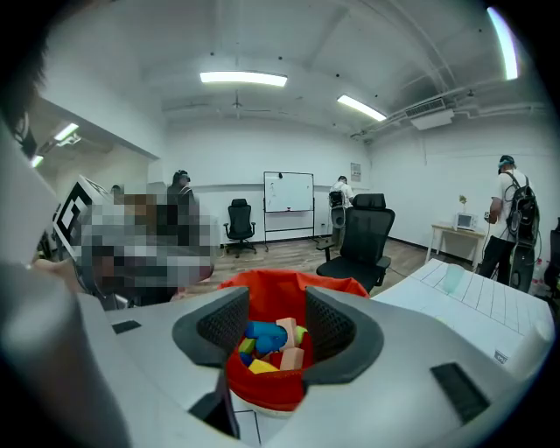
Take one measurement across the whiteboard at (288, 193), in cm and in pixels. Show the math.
Physical size ≈ 87.6 cm
Edge pixels: (288, 173), (288, 211)
Size in the image = 211 − 173 = 38 px
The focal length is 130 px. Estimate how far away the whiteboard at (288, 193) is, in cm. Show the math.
Distance from the camera = focal length × physical size / size in the image = 130 × 87.6 / 38 = 299.7 cm
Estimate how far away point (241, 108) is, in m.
2.400
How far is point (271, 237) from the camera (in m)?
3.213
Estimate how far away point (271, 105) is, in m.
2.445
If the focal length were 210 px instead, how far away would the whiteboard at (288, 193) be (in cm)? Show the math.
Distance from the camera = focal length × physical size / size in the image = 210 × 87.6 / 38 = 484.1 cm
